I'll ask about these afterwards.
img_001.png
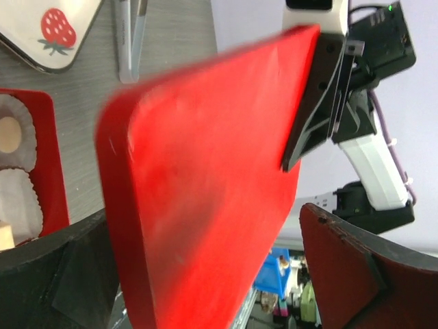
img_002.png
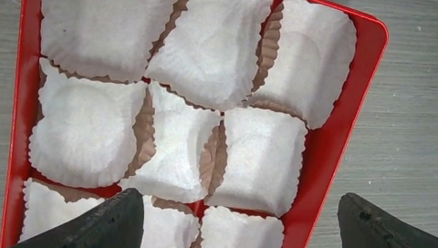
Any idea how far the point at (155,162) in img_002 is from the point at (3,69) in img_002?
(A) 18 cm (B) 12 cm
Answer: B
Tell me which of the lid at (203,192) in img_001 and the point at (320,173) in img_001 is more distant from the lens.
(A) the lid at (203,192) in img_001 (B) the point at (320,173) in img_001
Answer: B
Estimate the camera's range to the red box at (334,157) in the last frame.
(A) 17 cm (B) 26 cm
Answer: B
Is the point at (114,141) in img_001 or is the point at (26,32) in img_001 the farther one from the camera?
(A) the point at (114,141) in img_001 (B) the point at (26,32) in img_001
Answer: B
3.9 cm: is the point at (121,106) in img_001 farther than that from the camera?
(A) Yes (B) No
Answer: A
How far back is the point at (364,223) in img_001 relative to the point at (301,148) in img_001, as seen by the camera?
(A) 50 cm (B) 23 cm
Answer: B
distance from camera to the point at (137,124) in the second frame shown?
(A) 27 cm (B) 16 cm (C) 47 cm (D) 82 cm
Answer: A
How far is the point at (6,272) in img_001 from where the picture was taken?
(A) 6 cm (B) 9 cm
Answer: A
